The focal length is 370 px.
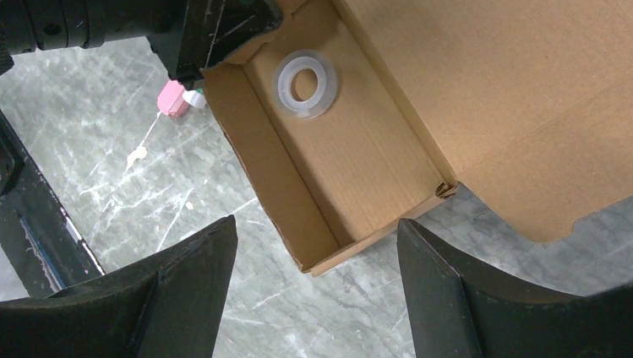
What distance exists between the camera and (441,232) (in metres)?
0.233

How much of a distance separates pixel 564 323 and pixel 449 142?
0.147 metres

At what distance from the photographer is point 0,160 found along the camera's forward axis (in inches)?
17.97

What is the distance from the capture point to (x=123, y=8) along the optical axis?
0.158 m

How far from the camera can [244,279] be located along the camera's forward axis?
30.3 cm

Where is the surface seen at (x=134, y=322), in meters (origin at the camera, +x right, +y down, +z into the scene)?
(-0.036, 0.029, 0.074)

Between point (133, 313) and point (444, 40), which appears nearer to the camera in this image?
point (133, 313)

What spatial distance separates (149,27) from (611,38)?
0.203m

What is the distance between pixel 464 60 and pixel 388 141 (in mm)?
81

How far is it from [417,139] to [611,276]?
13.2 cm

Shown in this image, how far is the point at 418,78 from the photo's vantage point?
187 mm

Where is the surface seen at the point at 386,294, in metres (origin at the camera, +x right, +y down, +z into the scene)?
(0.048, 0.079, 0.249)

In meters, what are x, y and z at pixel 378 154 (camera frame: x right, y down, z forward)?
(0.042, -0.016, 0.250)

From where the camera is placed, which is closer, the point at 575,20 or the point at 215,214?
the point at 575,20

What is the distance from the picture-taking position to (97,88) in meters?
0.388

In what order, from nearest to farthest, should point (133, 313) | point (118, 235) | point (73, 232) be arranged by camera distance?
point (133, 313) < point (118, 235) < point (73, 232)

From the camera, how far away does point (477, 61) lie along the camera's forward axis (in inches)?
6.79

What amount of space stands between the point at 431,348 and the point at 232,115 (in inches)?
8.14

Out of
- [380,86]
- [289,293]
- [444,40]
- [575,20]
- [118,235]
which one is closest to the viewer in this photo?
[575,20]

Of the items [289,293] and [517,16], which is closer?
[517,16]

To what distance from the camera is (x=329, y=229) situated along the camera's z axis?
0.859ft

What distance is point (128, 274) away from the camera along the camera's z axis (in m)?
0.089

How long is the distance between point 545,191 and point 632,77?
0.056 metres
